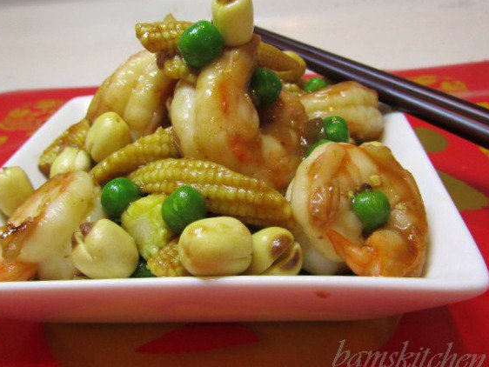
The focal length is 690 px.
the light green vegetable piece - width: 0.014 m.
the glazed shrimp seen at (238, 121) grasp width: 0.030 m.
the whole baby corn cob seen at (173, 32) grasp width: 0.014 m.
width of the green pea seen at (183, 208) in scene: 0.010 m.
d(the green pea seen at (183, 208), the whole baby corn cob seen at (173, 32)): 0.045 m.
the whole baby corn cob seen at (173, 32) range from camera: 0.164 m.
